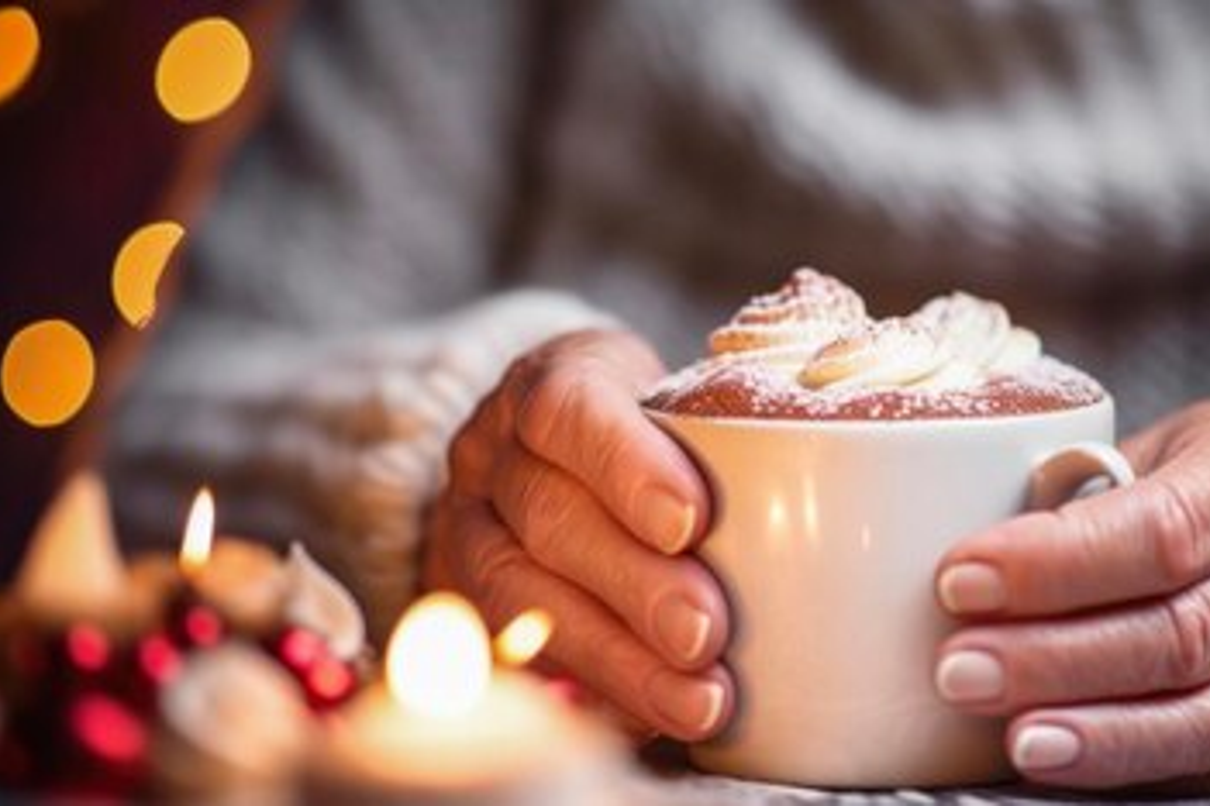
Find the distance between the hot chocolate drink located at (870, 363) and the camera. [millimeters] No need to be exact. Return JSON. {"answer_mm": 695}
Looking at this photo, what's the depth of the white ceramic mug located at (866, 580) (millimeters)? No need to be exact. Return JSON. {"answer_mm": 687}
What's the distance to the spot at (725, 566) from the camera position (millimeters)? No need to be exact. Return JSON. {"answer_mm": 703}
How far does the spot at (432, 380) lie from the point of view of this shot (millimeters)? No need to be exact. Return JSON. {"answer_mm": 954}
What's the distance to the spot at (825, 580) from the camera position (millimeters)? No need to be exact. Return JSON. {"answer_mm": 689}
Let me know the depth of the spot at (908, 528). [millimeters] No need to be exact. Return JSON. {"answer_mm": 684}
What distance is there between the hot chocolate drink located at (870, 363) and the white ceramic mug located at (866, 580) (millimeters)? No need to be exact. Return JSON. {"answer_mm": 43}
Calculate the distance from the spot at (725, 566) to the spot at (432, 380). [millimeters] No need to be exact. Return JSON. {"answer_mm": 261}
